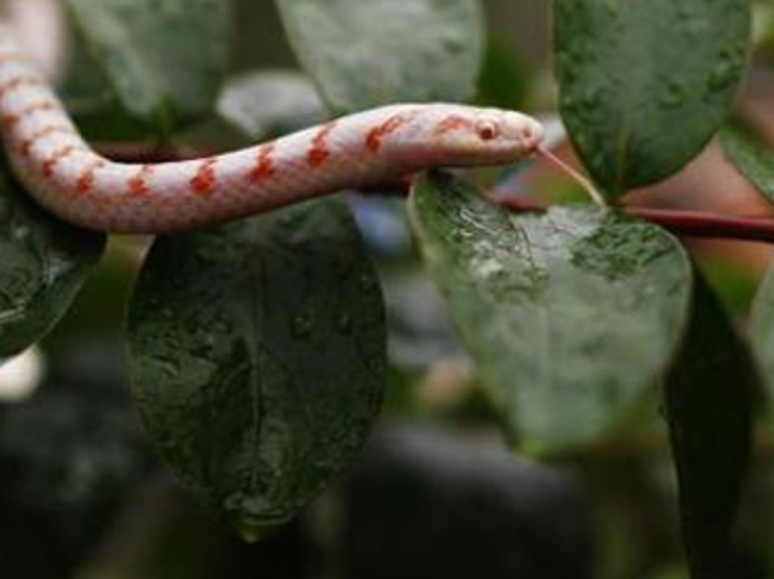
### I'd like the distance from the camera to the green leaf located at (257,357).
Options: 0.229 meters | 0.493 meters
0.229 meters

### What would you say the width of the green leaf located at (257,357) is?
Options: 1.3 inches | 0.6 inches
1.3 inches

